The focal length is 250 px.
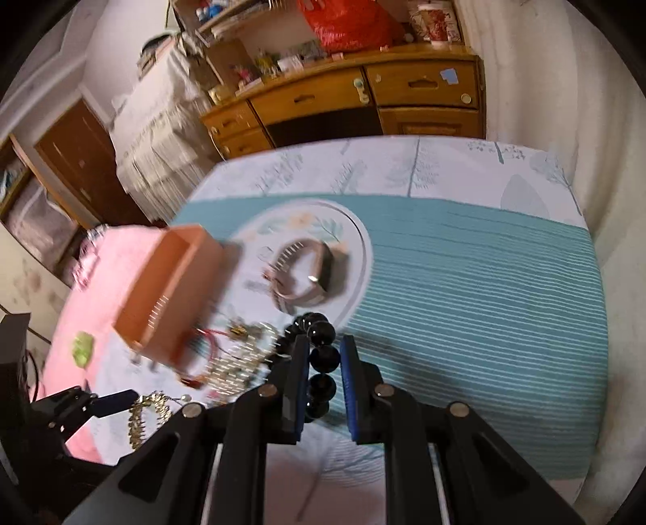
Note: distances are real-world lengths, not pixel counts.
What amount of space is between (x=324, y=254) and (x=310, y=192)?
12.8 centimetres

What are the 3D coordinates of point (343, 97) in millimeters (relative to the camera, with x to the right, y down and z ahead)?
(64, -599, 658)

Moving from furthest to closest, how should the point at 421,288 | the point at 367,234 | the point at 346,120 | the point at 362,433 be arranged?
1. the point at 346,120
2. the point at 367,234
3. the point at 421,288
4. the point at 362,433

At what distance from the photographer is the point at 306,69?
2.089 ft

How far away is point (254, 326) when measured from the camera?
0.219 metres

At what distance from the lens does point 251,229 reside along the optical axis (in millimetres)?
305

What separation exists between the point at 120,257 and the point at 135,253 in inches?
7.00

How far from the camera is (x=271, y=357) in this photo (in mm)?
193

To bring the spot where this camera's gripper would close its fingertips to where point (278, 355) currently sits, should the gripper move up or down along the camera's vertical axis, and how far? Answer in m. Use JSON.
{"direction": "down", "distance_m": 0.026}

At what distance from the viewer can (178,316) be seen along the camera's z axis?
238 millimetres

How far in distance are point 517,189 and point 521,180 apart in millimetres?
21

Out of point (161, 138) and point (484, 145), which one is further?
point (161, 138)

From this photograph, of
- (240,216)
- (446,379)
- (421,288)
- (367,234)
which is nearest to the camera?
(446,379)

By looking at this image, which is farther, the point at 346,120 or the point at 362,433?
the point at 346,120

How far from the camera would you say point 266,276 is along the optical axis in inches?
9.78

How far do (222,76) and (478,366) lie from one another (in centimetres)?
151.3

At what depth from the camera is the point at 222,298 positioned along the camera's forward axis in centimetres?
25.9

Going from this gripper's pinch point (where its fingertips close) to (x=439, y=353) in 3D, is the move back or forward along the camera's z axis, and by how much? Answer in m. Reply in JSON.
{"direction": "forward", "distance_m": 0.026}

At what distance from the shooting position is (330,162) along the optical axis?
1.076 ft

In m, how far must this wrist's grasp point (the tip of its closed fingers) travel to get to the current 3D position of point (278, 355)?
0.078

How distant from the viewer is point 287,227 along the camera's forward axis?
0.922 ft

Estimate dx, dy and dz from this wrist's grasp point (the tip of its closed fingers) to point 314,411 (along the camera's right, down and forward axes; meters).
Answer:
(-0.006, 0.030, -0.018)

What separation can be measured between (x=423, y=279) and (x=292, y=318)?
0.380 feet

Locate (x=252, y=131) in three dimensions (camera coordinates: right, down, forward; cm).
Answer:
(-31.7, -65.0, 91.8)

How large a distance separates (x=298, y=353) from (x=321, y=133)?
0.945 meters

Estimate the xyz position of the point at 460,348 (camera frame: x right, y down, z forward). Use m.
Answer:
(0.096, 0.049, 0.151)
